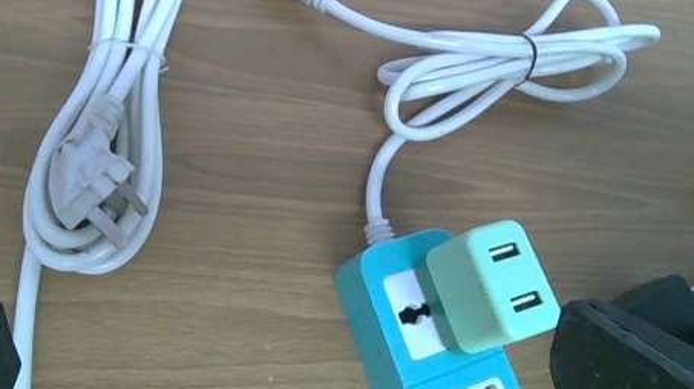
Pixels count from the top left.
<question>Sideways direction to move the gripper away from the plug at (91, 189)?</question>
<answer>right</answer>
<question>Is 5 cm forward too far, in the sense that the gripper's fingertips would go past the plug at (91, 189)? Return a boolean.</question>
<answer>false</answer>
